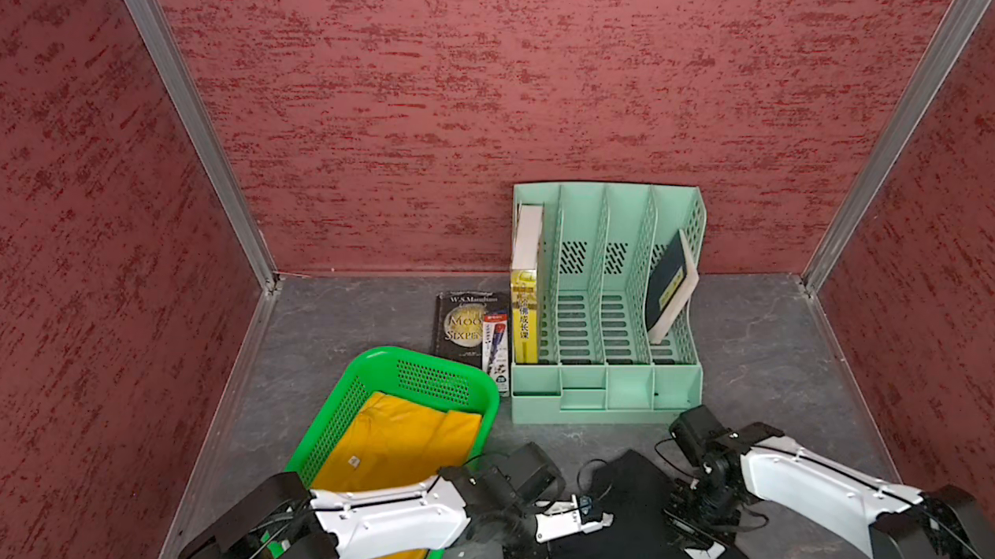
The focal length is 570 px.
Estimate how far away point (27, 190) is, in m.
0.655
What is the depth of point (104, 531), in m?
0.790
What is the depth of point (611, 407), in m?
0.991
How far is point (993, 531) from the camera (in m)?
0.463
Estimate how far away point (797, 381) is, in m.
1.075
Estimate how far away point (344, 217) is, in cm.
115.6
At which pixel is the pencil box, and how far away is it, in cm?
(495, 328), 109.4 cm
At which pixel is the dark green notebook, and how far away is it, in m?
(673, 276), 1.028 m
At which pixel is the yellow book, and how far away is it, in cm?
(525, 268), 86.7 cm
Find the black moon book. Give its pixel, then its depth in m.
(459, 313), 1.139 m
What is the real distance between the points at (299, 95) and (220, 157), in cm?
20.1
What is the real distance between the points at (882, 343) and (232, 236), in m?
1.263
